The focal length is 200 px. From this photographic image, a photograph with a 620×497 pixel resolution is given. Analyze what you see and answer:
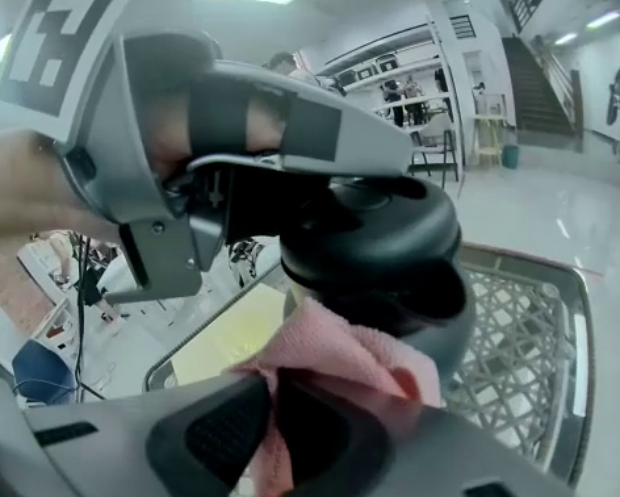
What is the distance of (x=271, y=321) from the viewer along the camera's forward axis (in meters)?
0.287

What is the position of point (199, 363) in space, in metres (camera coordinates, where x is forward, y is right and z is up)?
(0.242, -0.166, -0.175)

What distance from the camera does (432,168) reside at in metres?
2.642

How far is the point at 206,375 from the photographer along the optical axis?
22.0 centimetres

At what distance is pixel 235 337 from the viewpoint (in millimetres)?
274

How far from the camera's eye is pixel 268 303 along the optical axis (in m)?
0.327

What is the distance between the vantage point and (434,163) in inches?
100.05

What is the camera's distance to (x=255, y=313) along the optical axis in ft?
1.023

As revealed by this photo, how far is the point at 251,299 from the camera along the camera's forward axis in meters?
0.350

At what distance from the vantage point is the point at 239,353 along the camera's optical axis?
246mm

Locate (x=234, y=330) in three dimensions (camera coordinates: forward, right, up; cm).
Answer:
(28.9, -12.1, -13.3)
